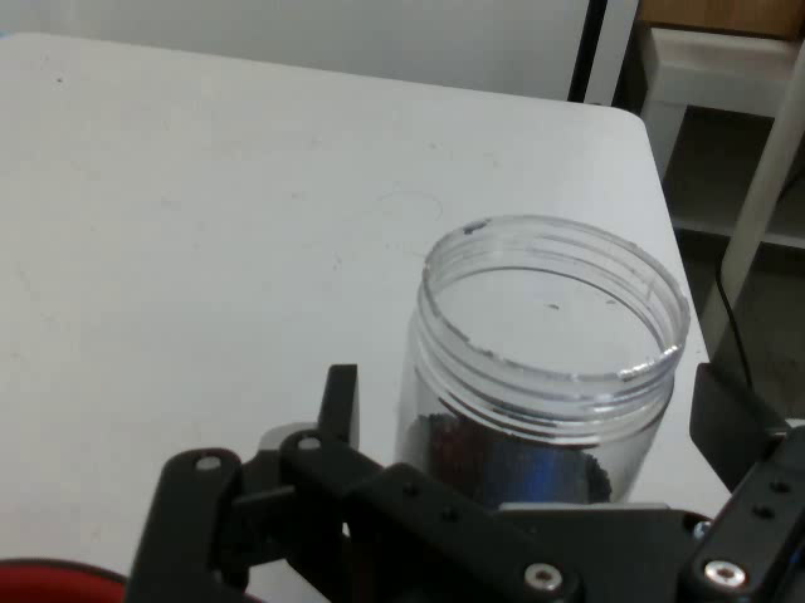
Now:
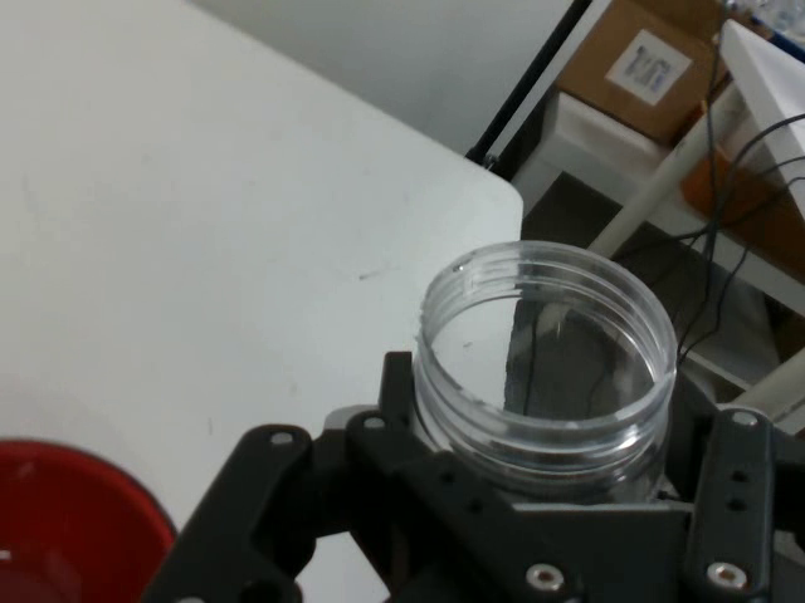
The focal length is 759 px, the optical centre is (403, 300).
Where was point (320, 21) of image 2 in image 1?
[362, 58]
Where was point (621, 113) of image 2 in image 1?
[730, 24]
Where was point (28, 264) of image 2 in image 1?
[23, 350]
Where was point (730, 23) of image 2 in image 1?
out of view
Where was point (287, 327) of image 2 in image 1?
[370, 333]
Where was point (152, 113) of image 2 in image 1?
[165, 160]
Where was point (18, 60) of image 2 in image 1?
[7, 154]
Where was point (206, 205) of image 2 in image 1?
[242, 230]
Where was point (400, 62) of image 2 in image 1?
[459, 64]
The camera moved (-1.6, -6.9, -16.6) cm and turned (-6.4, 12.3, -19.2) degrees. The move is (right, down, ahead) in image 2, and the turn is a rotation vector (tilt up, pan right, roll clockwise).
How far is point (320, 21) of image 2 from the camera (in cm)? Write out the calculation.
In image 1: (362, 58)
Lens distortion: small
Corrected for the turn = (362, 58) rotated by (6.4, -12.3, 19.2) degrees = (296, -73)
Shift in y = -73 - 21 = -94 px
Pixels from centre = -73 - 300 = -373 px
Depth = (focal length * move down - pixels from centre * move ahead) / shift = (759 * (-6.9) - (-373) * (-16.6)) / (-94) = (-5237.1 - 6191.8) / (-94) = -11428.9 / (-94) = 121.6 cm
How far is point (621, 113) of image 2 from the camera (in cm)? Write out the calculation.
In image 1: (730, 24)
Lens distortion: small
Corrected for the turn = (730, 24) rotated by (6.4, -12.3, 19.2) degrees = (643, 45)
Shift in y = 45 - 113 = -68 px
Pixels from centre = 45 - 300 = -255 px
Depth = (focal length * move down - pixels from centre * move ahead) / shift = (759 * (-6.9) - (-255) * (-16.6)) / (-68) = (-5237.1 - 4233) / (-68) = -9470.1 / (-68) = 139.3 cm
